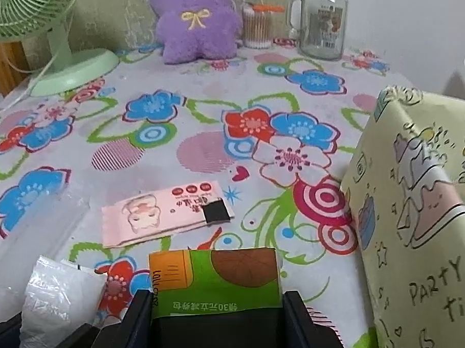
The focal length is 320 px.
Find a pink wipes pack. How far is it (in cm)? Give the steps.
Pixel: (178, 209)
Edge pixels: (103, 227), (222, 198)
Size in the image = sqrt((222 - 103)**2 + (227 - 198)**2) = 122 px
Real size ~ 9.0 cm
Distance = focal length * real size / size in the image = 320 * 9.0 / 122 = 23.6 cm
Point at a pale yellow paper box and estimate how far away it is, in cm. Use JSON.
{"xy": [428, 154], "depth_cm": 10.8}
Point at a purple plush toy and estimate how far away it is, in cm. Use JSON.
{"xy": [198, 24], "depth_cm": 41.2}
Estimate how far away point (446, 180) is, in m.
0.10
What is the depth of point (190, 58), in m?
0.45
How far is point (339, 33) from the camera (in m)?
0.41
